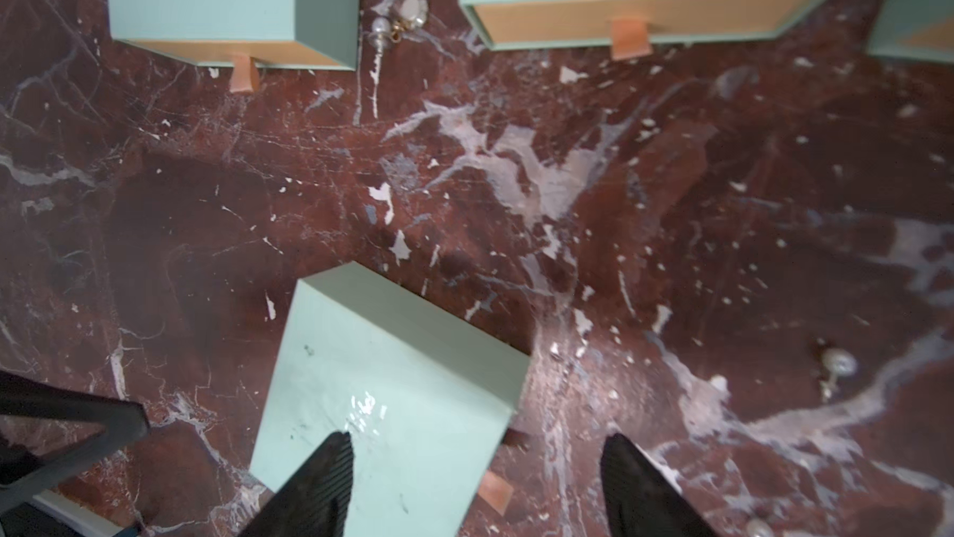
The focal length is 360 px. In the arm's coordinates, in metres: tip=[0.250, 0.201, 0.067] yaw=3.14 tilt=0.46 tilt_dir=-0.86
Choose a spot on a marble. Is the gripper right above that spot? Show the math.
Marble: pixel (689, 215)
Going straight down, the gripper lands at: (502, 391)
Offset right in the picture: about 0.059 m
Offset up in the picture: about 0.055 m
Picture right, in the arm's axes = (cos(yaw), sin(yaw)) = (cos(3.14), sin(3.14)) = (-1.000, 0.002)
Picture up, in the arm's axes = (-sin(yaw), cos(yaw)) = (-0.002, -1.000)
Move = offset right * picture right + offset up * picture up = 0.059 * (-1.000, 0.002) + 0.055 * (-0.002, -1.000) = (-0.059, -0.055) m
Goal = tip + move = (0.250, 0.201) + (-0.059, -0.055) = (0.191, 0.146) m
Distance to move = sqrt((-0.059)^2 + (-0.055)^2) = 0.081 m
Lined up (within 0.02 m)? 0.081 >= 0.02, so no
